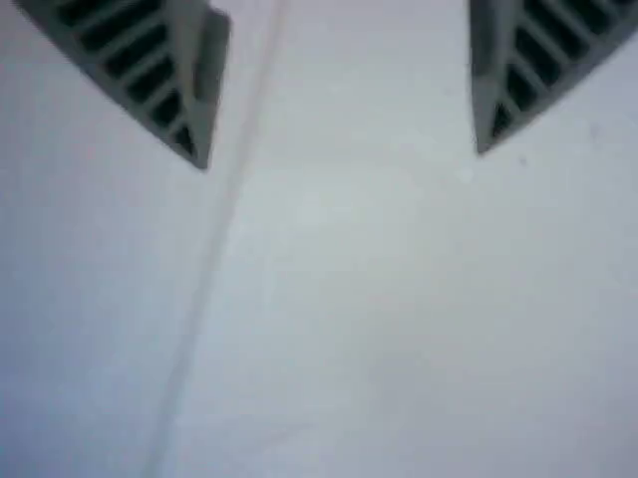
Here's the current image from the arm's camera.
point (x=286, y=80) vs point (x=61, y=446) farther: Point (x=61, y=446).
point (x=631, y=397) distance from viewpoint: 18.2 centimeters.
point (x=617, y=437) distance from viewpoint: 18.6 centimeters.
